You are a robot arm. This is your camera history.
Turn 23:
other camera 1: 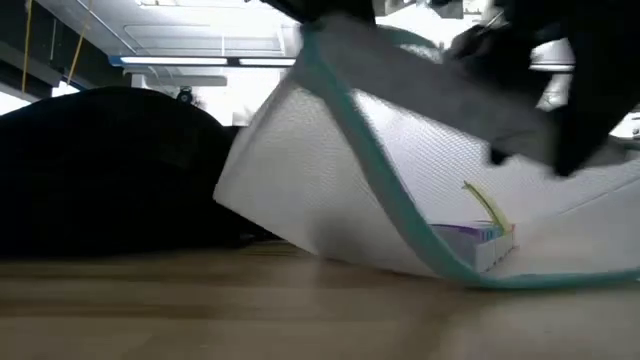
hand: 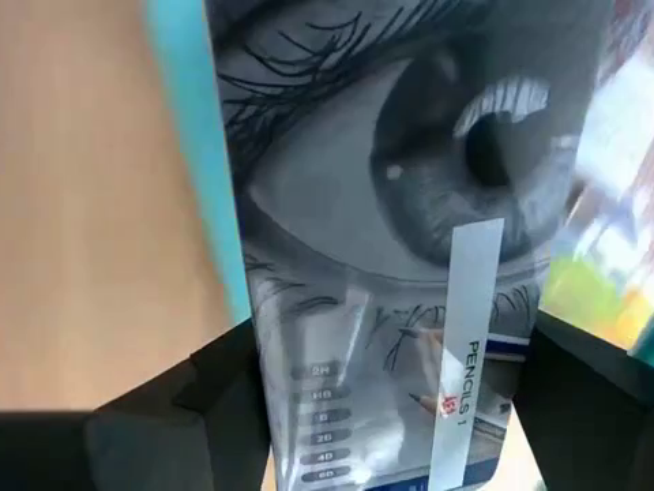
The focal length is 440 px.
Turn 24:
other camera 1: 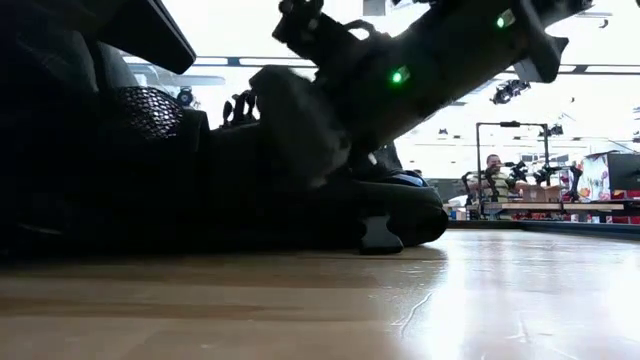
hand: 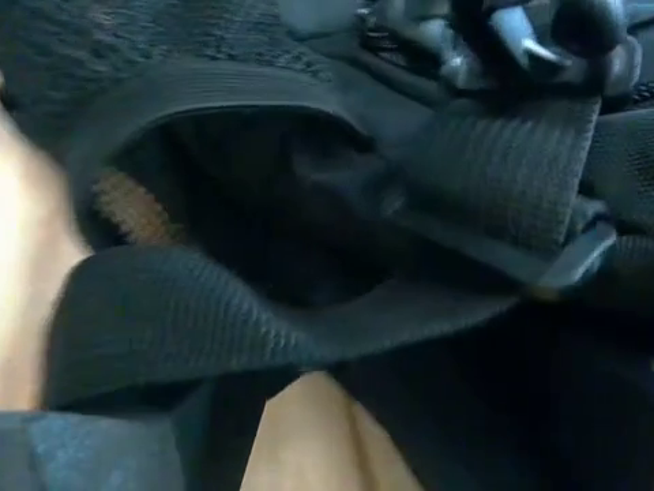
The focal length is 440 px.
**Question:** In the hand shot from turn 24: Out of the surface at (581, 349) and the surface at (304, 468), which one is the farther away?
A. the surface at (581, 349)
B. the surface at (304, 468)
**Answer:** B

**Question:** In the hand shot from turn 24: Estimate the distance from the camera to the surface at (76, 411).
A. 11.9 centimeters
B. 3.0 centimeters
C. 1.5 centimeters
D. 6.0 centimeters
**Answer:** D

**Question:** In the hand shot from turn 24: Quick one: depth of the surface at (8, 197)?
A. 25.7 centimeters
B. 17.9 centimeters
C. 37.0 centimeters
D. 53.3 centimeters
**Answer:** B

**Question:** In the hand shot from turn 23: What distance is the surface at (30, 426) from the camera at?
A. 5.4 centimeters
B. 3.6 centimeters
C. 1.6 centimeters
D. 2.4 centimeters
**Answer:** B

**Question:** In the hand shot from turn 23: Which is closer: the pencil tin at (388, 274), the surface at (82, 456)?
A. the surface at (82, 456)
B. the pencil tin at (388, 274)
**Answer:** A

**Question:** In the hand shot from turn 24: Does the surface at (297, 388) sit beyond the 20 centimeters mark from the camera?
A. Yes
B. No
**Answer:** B

